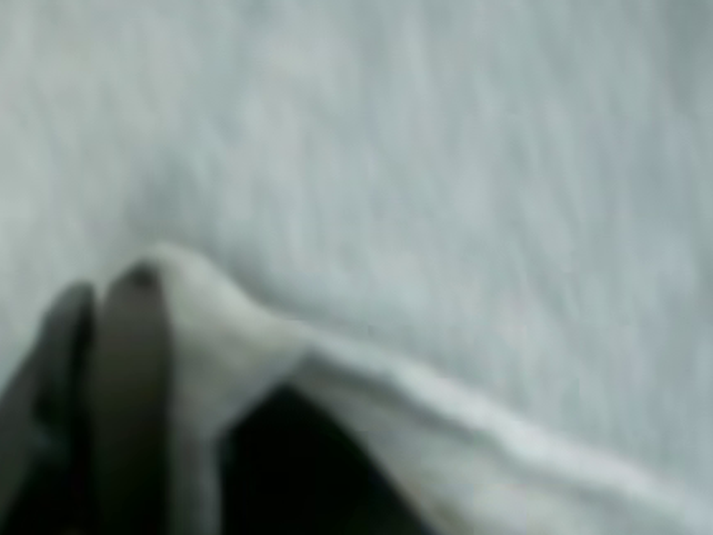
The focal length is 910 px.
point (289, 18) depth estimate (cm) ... 29
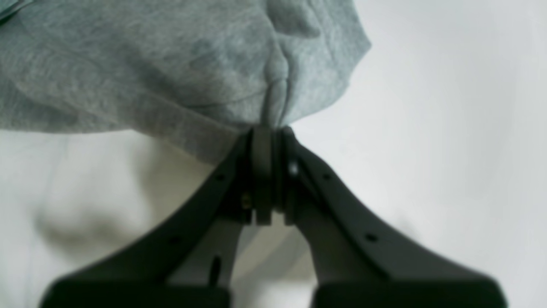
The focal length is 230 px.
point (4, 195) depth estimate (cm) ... 11
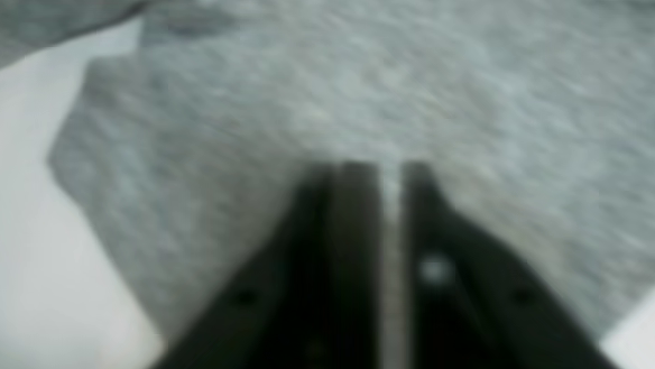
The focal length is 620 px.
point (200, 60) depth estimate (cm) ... 20
